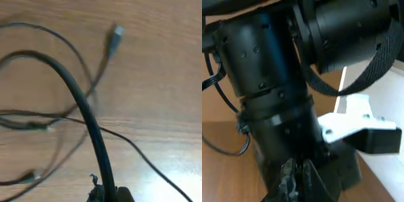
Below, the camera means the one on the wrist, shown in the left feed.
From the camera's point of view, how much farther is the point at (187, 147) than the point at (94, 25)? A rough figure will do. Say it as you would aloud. Seven centimetres.
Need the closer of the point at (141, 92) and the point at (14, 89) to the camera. The point at (14, 89).
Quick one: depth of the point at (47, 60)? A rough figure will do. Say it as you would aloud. Thirty-six centimetres.
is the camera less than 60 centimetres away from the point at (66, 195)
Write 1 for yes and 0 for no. 1
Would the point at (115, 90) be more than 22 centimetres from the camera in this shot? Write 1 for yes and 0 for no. 1
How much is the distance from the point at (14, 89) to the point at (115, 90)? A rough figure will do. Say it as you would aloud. Fourteen centimetres.
